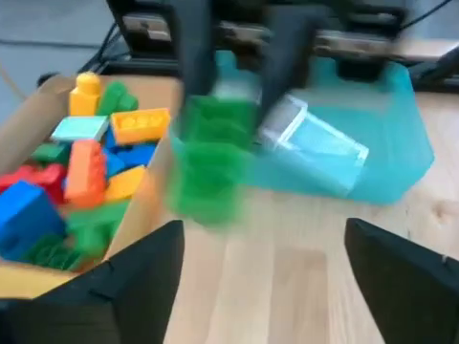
If the robot turned its wrist camera as little as possible so that the teal tray seen at (384, 143) ended up dead centre, would it turn left or right?
right

Splitting the image with a vertical line between the white card seen at (313, 143) and the blurred green brick seen at (210, 158), is the blurred green brick seen at (210, 158) in the right or left part?
left

Suppose a camera move to centre the teal tray seen at (384, 143) is too large. Which side of centre will the teal tray seen at (384, 143) end up on, right or left?
left

If the white card seen at (313, 143) and the blurred green brick seen at (210, 158) were packed in a box in reverse order from how the photo shows them, which side would the white card seen at (313, 143) be on, left or right?
left

